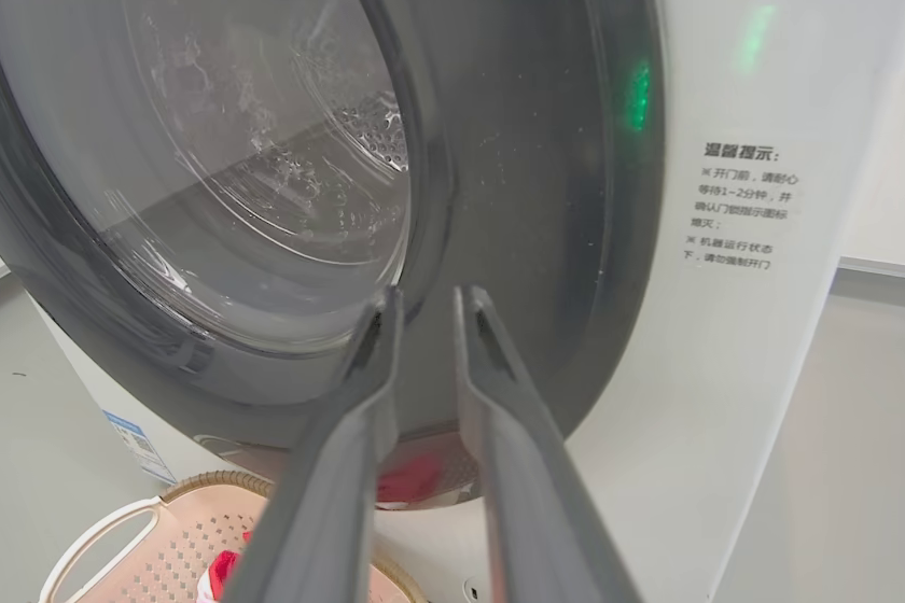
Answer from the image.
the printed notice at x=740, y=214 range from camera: 0.159 m
